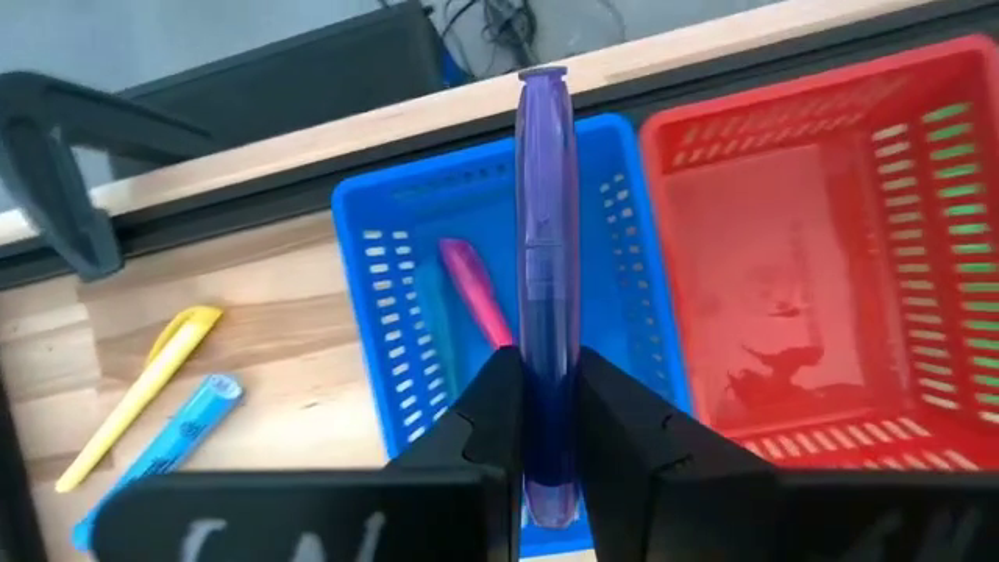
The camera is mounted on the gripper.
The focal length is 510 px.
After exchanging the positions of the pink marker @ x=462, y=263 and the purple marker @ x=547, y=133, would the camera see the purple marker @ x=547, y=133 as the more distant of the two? yes
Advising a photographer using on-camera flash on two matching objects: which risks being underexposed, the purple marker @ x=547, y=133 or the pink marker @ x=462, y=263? the pink marker
